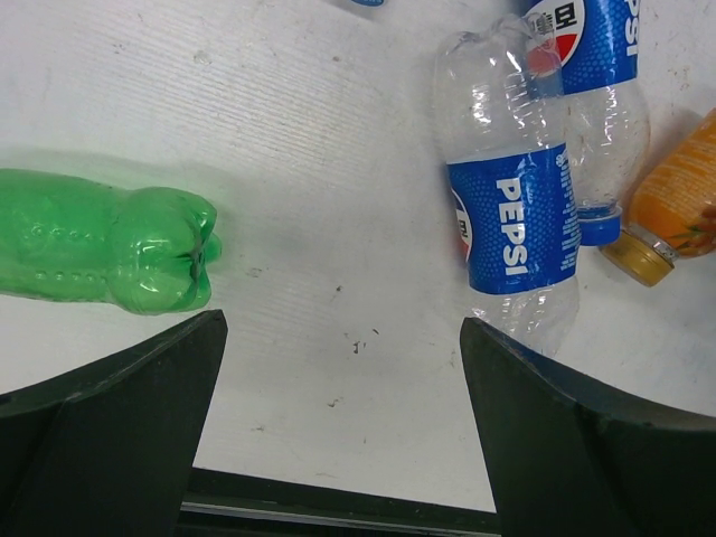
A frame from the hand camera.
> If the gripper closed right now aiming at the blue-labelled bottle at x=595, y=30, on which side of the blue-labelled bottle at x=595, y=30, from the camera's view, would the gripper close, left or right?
left
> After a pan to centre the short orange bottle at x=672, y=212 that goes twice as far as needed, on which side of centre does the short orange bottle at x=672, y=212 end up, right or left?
left
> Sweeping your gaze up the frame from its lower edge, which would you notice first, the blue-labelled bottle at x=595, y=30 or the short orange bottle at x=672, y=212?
the short orange bottle
